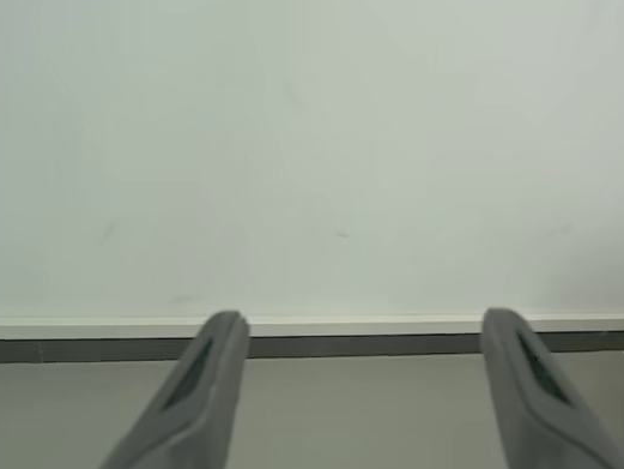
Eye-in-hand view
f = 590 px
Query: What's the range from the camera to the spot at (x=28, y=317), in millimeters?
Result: 761 mm
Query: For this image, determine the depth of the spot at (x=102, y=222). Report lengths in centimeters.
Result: 71.0 cm
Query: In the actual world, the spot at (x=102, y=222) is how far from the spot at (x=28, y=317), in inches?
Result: 6.8 in
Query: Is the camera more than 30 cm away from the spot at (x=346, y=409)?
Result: Yes
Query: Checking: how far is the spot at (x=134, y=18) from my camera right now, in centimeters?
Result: 60.6 cm
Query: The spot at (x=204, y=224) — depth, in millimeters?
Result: 727 mm
